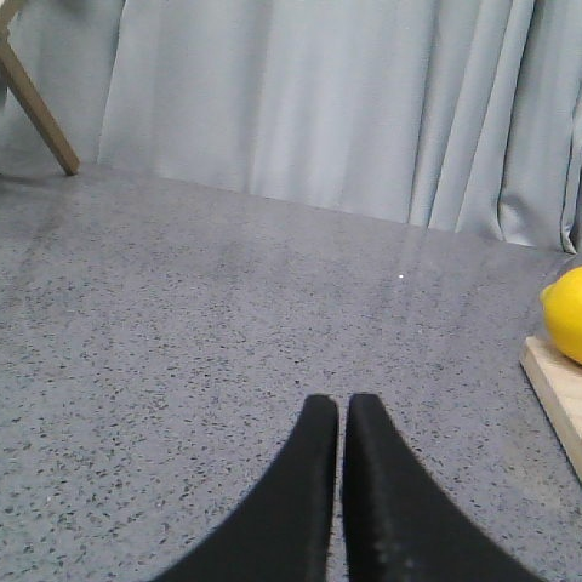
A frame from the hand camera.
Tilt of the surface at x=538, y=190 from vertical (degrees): 10
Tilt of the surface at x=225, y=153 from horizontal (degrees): 89
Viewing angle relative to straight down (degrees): 68
